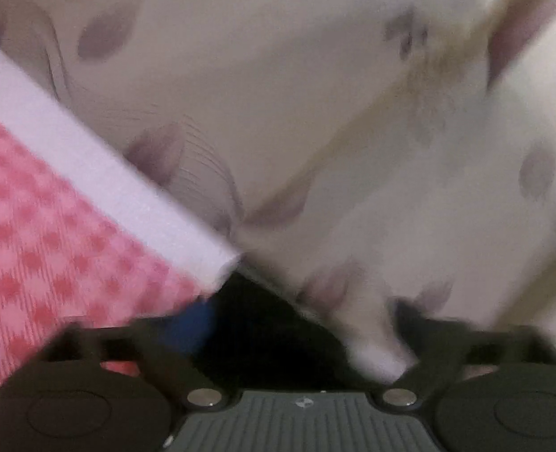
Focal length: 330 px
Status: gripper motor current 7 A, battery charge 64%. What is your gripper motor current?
7 A
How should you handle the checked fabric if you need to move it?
Pinch a fold of it gently and lift slowly so it doesn't snag or tear.
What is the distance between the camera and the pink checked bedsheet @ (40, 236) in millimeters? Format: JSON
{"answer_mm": 181}
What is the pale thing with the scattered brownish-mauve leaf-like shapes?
It looks like a piece of cloth with a leaf-like print.
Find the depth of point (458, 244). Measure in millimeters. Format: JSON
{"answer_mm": 350}
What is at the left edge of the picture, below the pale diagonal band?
It is a piece of pink checked fabric.
